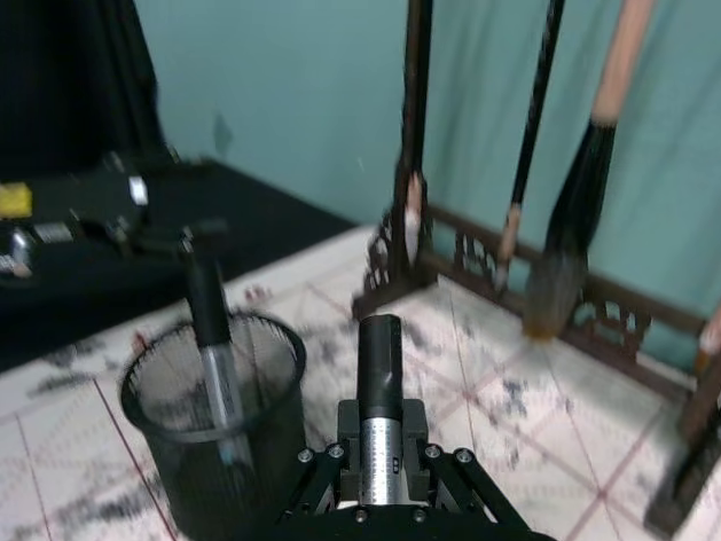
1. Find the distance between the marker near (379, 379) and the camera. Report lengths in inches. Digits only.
6.4
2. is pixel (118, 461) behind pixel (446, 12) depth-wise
No
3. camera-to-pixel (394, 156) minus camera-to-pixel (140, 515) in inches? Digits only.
10.6
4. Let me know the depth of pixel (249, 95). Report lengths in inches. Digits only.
25.5
